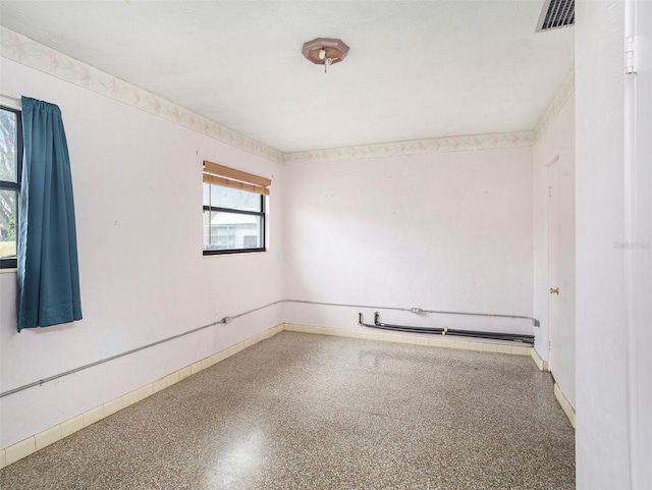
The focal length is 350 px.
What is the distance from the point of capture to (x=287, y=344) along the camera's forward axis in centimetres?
441

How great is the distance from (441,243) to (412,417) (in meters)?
2.31

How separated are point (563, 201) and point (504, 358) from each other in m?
1.99

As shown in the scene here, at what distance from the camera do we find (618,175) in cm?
80

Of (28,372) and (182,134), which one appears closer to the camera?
(28,372)

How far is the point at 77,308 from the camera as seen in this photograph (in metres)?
2.36

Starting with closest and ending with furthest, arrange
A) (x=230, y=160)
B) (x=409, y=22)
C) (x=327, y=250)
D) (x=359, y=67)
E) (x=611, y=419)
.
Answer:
(x=611, y=419), (x=409, y=22), (x=359, y=67), (x=230, y=160), (x=327, y=250)

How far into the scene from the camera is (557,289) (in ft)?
9.95

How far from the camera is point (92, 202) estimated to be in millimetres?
2533

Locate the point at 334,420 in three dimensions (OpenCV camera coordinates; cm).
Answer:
(6, 130, 257)

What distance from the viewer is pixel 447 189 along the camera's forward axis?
14.1ft

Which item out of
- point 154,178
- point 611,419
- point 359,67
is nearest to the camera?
point 611,419

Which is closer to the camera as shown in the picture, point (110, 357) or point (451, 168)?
point (110, 357)

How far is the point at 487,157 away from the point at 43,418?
474 cm

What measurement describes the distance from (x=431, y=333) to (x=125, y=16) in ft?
13.7

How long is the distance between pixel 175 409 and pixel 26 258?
1.50 meters

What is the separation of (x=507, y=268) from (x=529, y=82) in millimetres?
2136

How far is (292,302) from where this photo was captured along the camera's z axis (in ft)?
16.7

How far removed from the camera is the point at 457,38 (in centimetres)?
216

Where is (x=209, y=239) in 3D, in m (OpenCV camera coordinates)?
(-1.26, -0.05, 3.74)

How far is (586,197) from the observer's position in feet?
3.40

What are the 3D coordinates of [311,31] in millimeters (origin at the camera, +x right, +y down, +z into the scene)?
(-89, -1284, 2082)

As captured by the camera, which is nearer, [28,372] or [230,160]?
[28,372]
